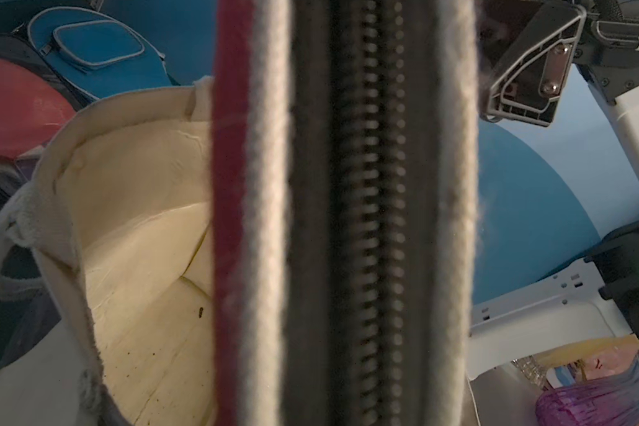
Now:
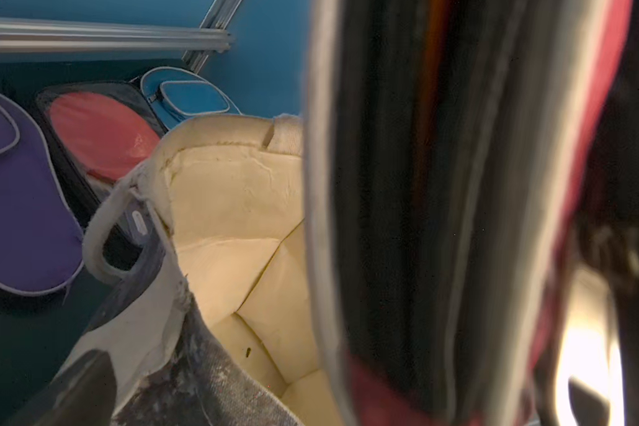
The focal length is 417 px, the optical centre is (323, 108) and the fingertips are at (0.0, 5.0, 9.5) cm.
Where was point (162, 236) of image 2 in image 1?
[58, 289]
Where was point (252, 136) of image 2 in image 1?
[170, 109]
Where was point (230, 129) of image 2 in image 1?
[142, 107]
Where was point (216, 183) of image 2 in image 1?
[134, 165]
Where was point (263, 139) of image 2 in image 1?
[184, 109]
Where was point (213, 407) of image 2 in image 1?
out of view
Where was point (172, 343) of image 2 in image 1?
out of view
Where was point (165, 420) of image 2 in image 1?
out of view
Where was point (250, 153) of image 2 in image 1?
[171, 125]
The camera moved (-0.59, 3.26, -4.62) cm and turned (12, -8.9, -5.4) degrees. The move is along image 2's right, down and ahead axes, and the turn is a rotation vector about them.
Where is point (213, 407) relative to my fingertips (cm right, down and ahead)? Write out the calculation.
Same point in image 1: out of view, so can't triangulate
Depth by eye ~ 17.1 cm
Right of the camera ~ -4.5 cm
Down from the camera ~ 11.4 cm
From the fingertips = (right, down, depth) - fingertips = (-4.5, 11.4, 17.1) - (0.0, 5.0, 9.5) = (-4.5, 6.4, 7.6) cm
Would closing now pinch that exact spot? no
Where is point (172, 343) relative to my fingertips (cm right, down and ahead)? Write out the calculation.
Same point in image 1: out of view, so can't triangulate
Depth by eye ~ 18.4 cm
Right of the camera ~ -6.6 cm
Down from the camera ~ 9.6 cm
From the fingertips = (right, down, depth) - fingertips = (-6.6, 9.6, 18.4) - (0.0, 5.0, 9.5) = (-6.6, 4.6, 8.9) cm
Would closing now pinch that exact spot? no
